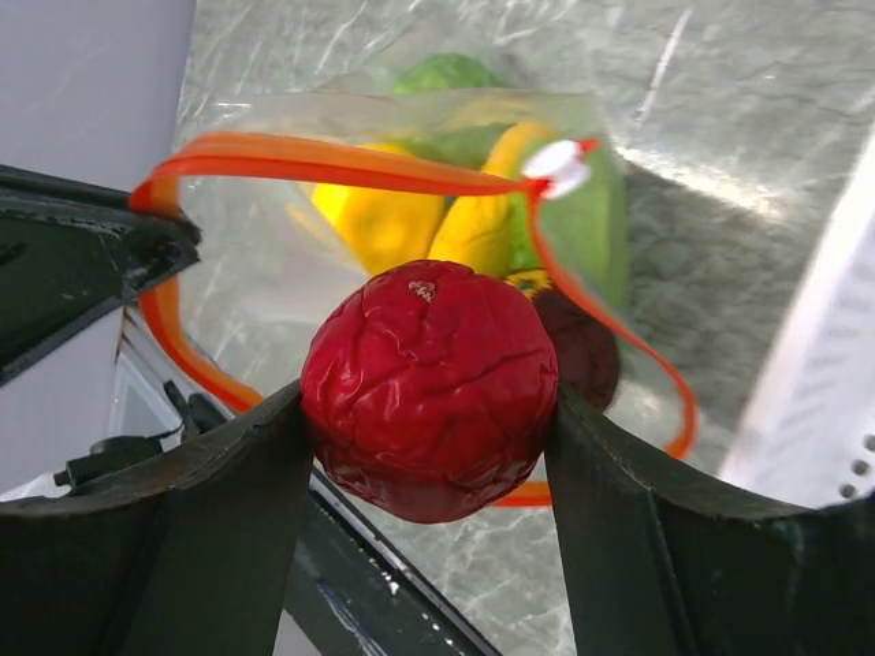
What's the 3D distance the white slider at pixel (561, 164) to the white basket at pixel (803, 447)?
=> The distance is about 16.8 cm.
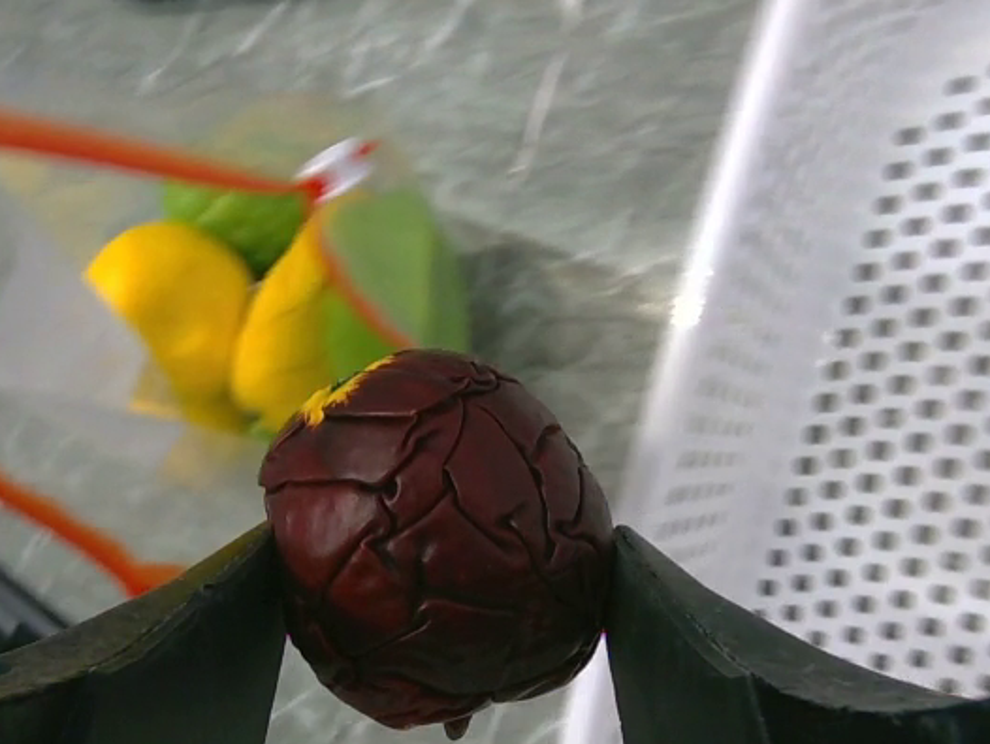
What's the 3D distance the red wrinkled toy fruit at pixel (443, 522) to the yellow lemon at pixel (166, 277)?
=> The distance is about 23.2 cm.
